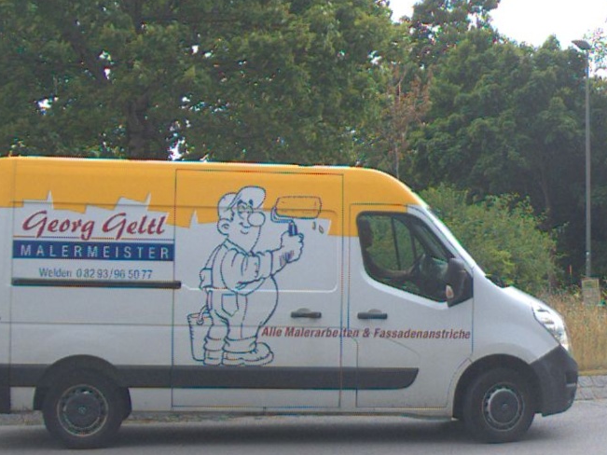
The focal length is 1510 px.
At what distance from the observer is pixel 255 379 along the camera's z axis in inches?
527

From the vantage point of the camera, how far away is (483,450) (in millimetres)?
12886

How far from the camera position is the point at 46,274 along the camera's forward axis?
13.4m

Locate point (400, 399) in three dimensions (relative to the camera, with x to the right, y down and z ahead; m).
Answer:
(0.87, 1.47, 13.51)

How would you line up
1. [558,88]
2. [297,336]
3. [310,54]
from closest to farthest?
[297,336]
[310,54]
[558,88]

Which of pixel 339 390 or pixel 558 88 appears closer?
pixel 339 390

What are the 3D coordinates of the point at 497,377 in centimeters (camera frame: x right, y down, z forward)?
(175, 129, 1355)

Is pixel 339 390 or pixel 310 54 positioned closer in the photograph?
pixel 339 390

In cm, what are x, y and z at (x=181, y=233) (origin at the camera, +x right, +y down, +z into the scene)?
(-106, 6, 1349)

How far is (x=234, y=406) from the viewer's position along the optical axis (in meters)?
13.5

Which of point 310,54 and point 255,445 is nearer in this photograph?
point 255,445

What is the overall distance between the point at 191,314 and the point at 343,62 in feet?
26.2

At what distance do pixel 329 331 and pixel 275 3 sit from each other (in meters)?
6.12

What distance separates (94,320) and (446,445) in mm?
3250

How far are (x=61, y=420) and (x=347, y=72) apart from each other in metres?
8.61

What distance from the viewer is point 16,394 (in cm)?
1341

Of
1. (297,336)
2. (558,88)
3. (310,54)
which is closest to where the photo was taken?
(297,336)

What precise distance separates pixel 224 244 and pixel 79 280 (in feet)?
4.17

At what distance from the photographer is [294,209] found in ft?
44.3

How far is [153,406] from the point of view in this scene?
44.2 ft

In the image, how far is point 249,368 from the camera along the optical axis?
13.5 meters

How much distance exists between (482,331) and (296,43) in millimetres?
6027

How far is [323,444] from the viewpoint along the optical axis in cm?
1352
